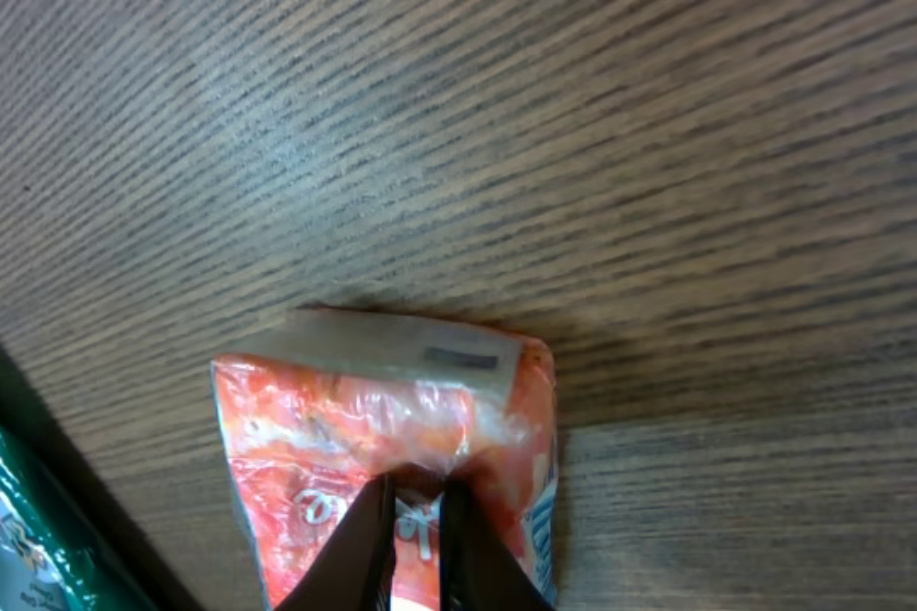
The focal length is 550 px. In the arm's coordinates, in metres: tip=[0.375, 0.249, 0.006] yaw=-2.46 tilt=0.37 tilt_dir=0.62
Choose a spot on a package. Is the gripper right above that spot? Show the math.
Package: pixel (364, 396)
Going straight down, the gripper lands at: (416, 506)
Offset right in the picture ≈ -0.006 m
Offset up in the picture ≈ 0.024 m
Picture right, in the arm's axes = (cos(yaw), sin(yaw)) = (cos(-2.46), sin(-2.46)) = (-0.777, -0.630)
Picture up, in the arm's axes = (-sin(yaw), cos(yaw)) = (0.630, -0.777)
Move = offset right × picture right + offset up × picture up = -0.006 × (-0.777, -0.630) + 0.024 × (0.630, -0.777) = (0.020, -0.015) m
Goal = tip + move = (0.375, 0.249) + (0.020, -0.015) = (0.395, 0.234) m
Length of the move = √(0.020² + (-0.015)²) = 0.025 m
Lined up (within 0.02 m)? 0.025 ≥ 0.02, so no
